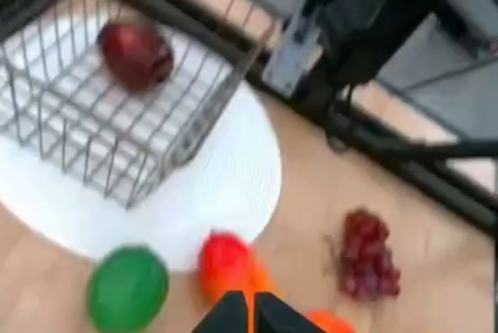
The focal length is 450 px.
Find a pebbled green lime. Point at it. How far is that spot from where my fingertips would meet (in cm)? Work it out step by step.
Where the fingertips would meet: pixel (247, 311), depth ≈ 11.0 cm
Pebbled green lime: pixel (127, 286), depth ≈ 37.3 cm
Forward = object depth - fingertip depth = 37.3 - 11.0 = 26.3 cm
Right of the fingertips ≈ -7.6 cm
Down from the fingertips ≈ 2.5 cm
Straight-line distance = sqrt(forward^2 + right^2 + down^2) = sqrt(26.3^2 + (-7.6)^2 + 2.5^2) = 27.5 cm
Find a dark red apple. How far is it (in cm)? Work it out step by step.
Pixel: (137, 50)
Edge pixels: (114, 21), (156, 84)
Span in the image = sqrt((156 - 114)^2 + (84 - 21)^2) = 76 px
Actual span ≈ 7.9 cm
Depth = focal length * actual span / span in the image = 450 * 7.9 / 76 = 46.8 cm
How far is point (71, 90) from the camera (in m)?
0.518
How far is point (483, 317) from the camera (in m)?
0.599
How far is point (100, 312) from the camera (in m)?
0.363
